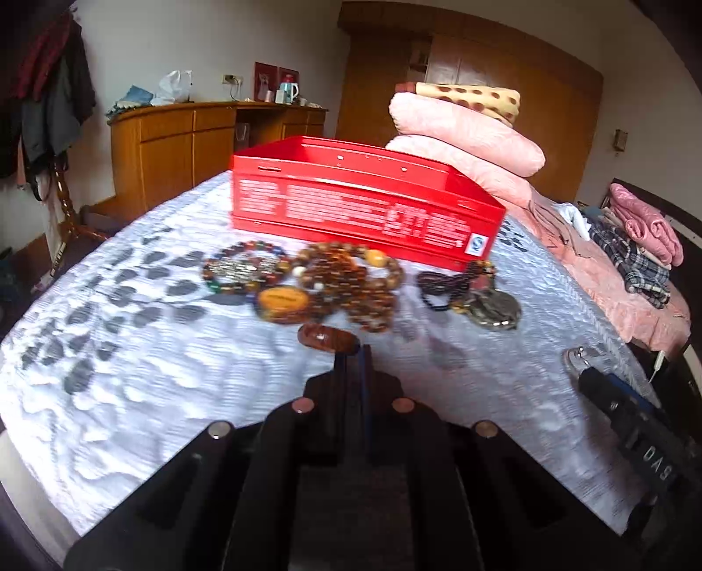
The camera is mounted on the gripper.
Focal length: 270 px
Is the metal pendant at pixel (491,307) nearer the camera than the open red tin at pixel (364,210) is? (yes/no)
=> Yes.
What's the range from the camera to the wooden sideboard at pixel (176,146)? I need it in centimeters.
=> Roughly 115.3 centimeters.
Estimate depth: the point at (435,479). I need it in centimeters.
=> Roughly 4.6 centimeters.
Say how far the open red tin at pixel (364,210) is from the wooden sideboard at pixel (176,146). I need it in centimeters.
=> Roughly 159.4 centimeters.
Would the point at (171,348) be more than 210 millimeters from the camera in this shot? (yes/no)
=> No.
